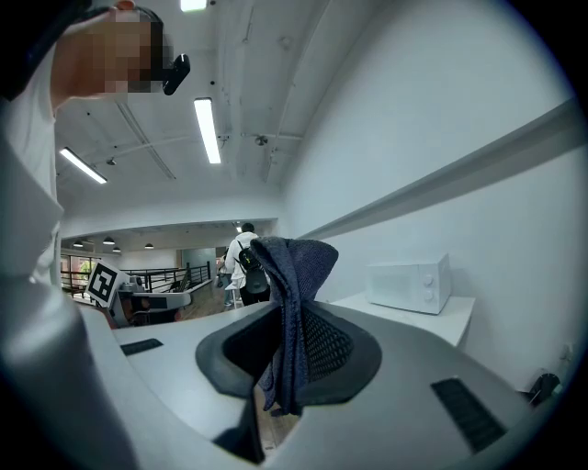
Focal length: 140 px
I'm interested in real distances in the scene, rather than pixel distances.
**How far does the spot at pixel column 226, row 134 sit from the spot at pixel column 367, row 201? A rough figure will do. Use a full sentence.**
The spot at pixel column 367, row 201 and the spot at pixel column 226, row 134 sit about 2.4 m from each other.

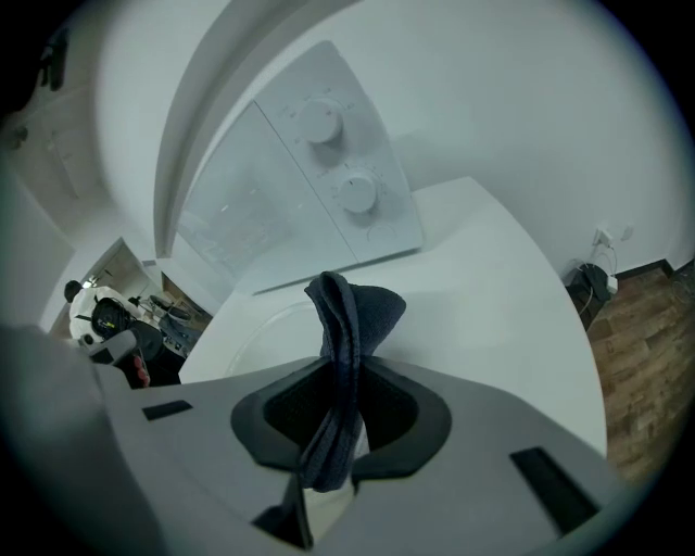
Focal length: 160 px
**How far does the dark blue cloth near column 348, row 315 sit from the spot at pixel column 280, row 142? A rough figure will do. Use a full sentence.**
The spot at pixel column 280, row 142 and the dark blue cloth near column 348, row 315 sit about 0.2 m from each other.

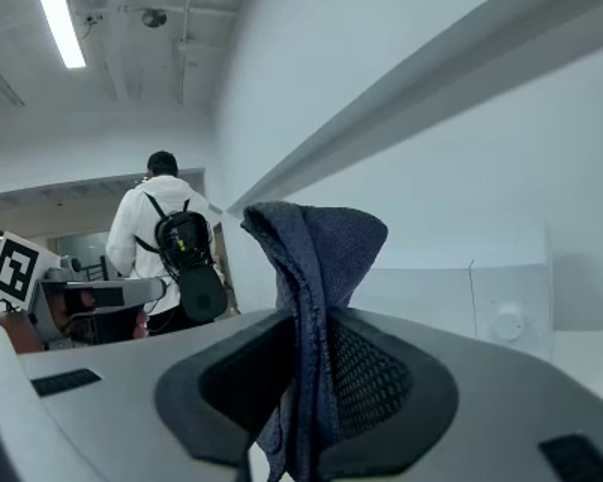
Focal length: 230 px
**How far does the spot at pixel column 153, row 54 sit from the fabric near column 311, row 266? A rough figure will do. Use a full sentence.**
The fabric near column 311, row 266 and the spot at pixel column 153, row 54 sit about 3.3 m from each other.

